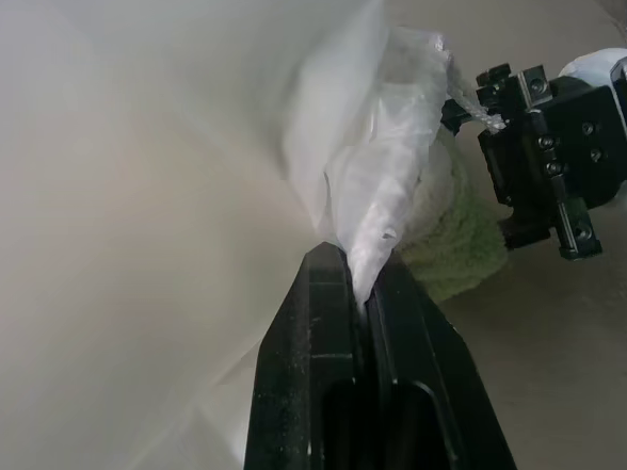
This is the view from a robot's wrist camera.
(1) Estimate the distance from the camera to pixel <622, 80>.
Solution: Approximately 15.2 cm.
(2) Give me the direct distance from pixel <581, 77> to pixel <591, 123>.
Solution: About 2.2 cm apart.
(3) In this picture, how far from the camera is pixel <309, 314>?
Solution: About 6.6 cm.
(4) Tell me if pixel <351, 176> is beyond 6 cm from the camera. True or false?
Solution: true
(5) What's the spatial distance between pixel <351, 176> and pixel <309, 314>?
Solution: About 3.5 cm apart.
(6) Could you estimate how far pixel <581, 77> is from the camera?
Solution: The depth is 16.5 cm.
(7) Estimate depth: pixel <381, 111>.
Solution: Somewhere near 9.4 cm.
(8) In the actual world, pixel <274, 349> is how far from pixel <622, 80>?
Solution: ~16.5 cm
